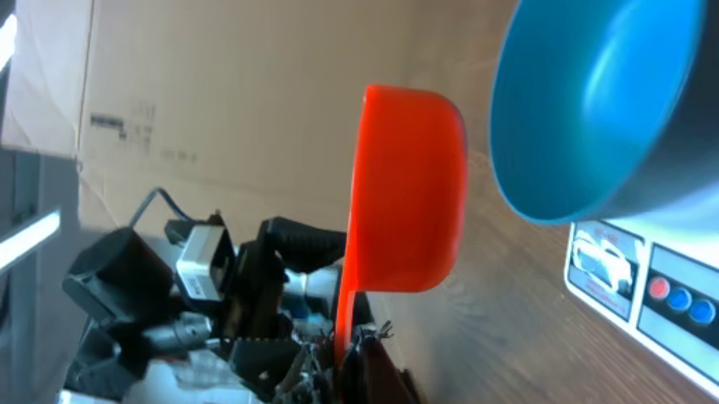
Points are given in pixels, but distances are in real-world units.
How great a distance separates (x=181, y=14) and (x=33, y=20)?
0.894 ft

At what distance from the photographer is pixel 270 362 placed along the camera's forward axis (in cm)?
31.8

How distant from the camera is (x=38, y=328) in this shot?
11.256ft

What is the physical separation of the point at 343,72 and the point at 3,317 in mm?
3693

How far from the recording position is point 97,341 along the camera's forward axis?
0.39m

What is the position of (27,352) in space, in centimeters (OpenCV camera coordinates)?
(-255.3, 116.0, 347.4)

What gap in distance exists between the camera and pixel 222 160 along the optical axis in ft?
3.24

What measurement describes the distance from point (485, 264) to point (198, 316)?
1.015 ft

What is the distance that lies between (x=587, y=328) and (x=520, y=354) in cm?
9.4

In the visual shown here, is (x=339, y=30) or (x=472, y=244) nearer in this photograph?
(x=472, y=244)

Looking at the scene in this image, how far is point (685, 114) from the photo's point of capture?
0.17m

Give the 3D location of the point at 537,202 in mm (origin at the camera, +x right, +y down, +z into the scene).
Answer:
(104, 0, 268)

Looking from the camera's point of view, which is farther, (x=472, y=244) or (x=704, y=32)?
(x=472, y=244)

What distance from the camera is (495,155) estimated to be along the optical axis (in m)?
0.30

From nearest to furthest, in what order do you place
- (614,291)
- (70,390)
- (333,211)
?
(614,291) → (70,390) → (333,211)

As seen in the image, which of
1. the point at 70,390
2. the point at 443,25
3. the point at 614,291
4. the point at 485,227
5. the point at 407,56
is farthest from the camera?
the point at 407,56

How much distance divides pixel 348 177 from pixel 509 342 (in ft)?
2.16

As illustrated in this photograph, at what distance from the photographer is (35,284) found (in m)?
3.31

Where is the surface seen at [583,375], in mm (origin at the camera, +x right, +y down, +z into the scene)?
(164, 127, 336)

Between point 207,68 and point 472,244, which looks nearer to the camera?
point 472,244

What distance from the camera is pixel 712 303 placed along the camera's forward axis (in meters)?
0.23

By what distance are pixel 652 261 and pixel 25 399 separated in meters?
4.63

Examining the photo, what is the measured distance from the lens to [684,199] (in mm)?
220
